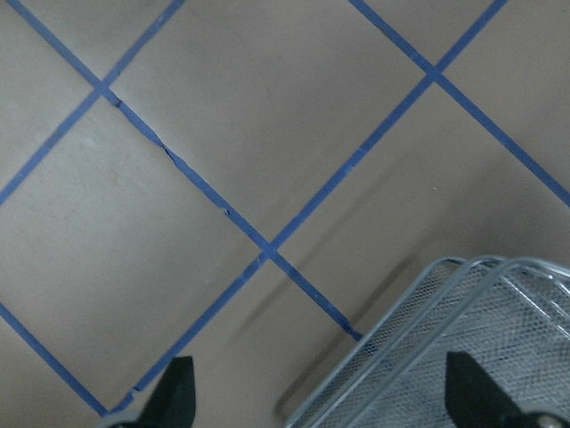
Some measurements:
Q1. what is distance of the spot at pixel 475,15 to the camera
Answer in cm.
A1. 40.3 centimetres

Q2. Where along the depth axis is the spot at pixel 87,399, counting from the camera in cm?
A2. 42.1 centimetres

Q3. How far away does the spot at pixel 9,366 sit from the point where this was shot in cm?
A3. 42.7 centimetres

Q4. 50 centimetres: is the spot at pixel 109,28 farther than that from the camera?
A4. no

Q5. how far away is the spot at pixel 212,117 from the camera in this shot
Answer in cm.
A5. 41.6 centimetres

